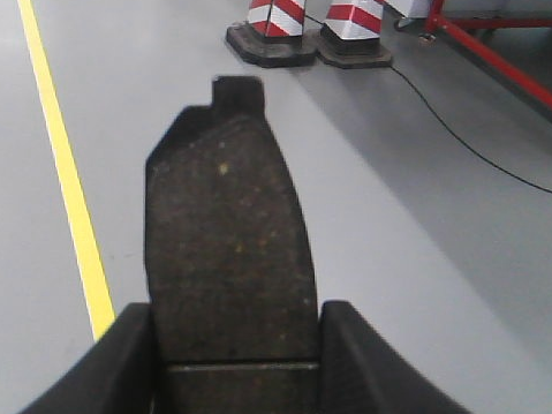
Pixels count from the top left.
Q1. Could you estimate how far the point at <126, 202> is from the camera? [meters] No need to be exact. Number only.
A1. 1.67

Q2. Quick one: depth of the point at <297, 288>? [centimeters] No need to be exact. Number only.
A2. 12

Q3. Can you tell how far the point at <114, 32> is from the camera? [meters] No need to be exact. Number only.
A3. 2.54

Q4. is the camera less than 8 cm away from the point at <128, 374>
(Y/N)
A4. N

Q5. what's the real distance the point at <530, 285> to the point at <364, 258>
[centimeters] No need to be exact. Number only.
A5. 50

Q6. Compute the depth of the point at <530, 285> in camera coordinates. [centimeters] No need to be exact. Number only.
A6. 175

